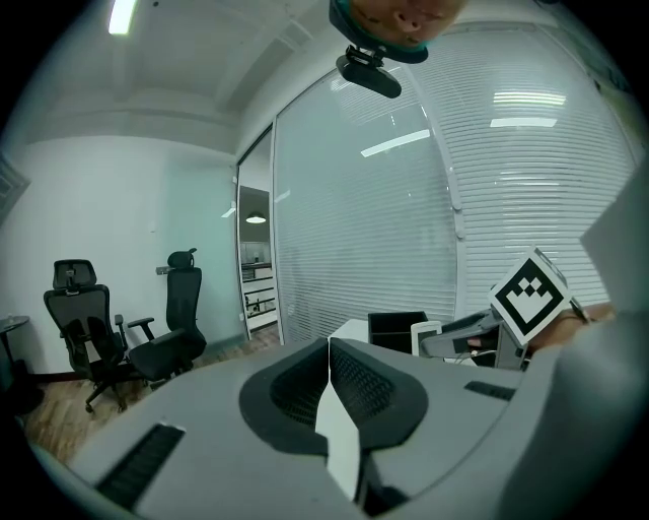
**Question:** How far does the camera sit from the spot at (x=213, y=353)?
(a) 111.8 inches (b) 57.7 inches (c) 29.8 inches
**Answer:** b

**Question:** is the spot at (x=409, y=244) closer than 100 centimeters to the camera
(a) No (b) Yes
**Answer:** b

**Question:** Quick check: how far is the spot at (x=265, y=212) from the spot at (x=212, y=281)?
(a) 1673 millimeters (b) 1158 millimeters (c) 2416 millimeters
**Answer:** b

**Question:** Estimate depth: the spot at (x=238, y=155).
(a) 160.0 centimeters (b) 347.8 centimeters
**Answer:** a

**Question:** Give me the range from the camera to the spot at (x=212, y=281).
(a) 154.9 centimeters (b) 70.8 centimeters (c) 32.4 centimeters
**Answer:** a

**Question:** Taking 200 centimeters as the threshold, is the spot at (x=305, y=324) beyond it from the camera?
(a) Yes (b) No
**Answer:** b

